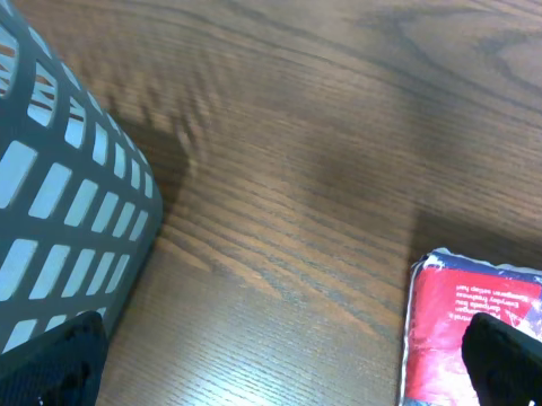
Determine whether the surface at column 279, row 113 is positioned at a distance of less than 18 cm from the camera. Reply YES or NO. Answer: NO.
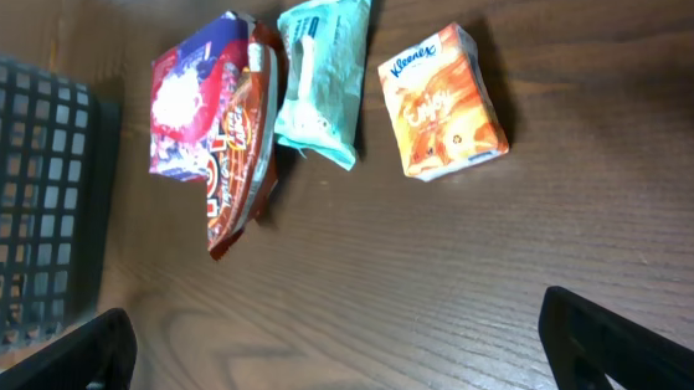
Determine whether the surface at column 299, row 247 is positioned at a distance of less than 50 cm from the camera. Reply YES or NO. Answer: YES.
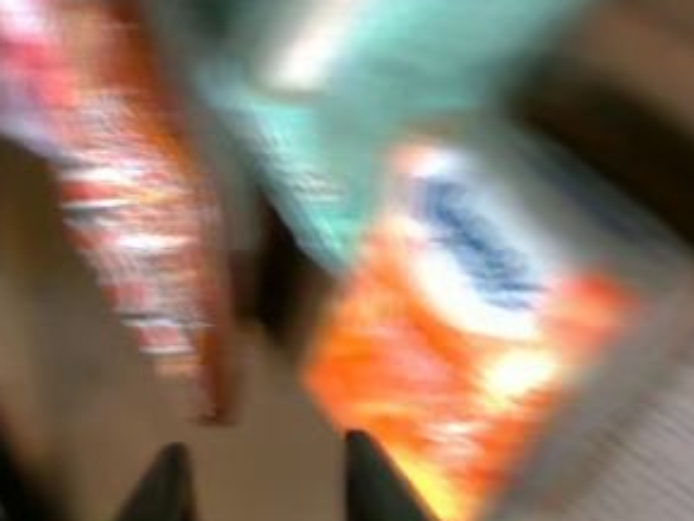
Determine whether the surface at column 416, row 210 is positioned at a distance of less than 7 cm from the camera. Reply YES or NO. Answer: NO.
